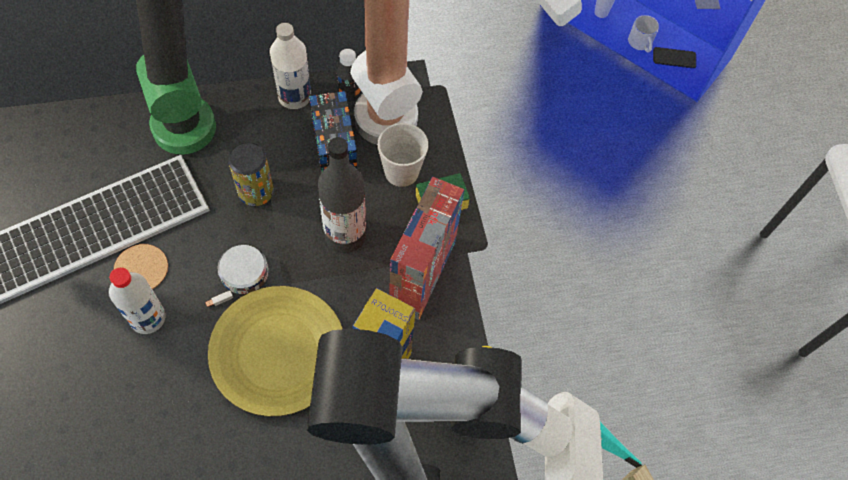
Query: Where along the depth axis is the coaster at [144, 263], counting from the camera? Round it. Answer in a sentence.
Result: The range from the camera to the coaster at [144, 263] is 1.5 m.
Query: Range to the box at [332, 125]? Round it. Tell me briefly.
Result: The camera depth at the box at [332, 125] is 1.6 m.
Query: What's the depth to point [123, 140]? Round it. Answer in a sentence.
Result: Relative to the camera, point [123, 140] sits at a depth of 1.6 m.
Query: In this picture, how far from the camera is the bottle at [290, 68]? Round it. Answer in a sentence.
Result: From the viewpoint of this photo, the bottle at [290, 68] is 1.6 m away.
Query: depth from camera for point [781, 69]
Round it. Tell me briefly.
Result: Point [781, 69] sits 2.9 m from the camera.
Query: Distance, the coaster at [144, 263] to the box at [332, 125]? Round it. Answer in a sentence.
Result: A string stretched from the coaster at [144, 263] to the box at [332, 125] would measure 0.4 m.
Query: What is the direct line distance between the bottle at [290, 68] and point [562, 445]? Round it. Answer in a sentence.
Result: The vector from the bottle at [290, 68] to point [562, 445] has a length of 0.9 m.
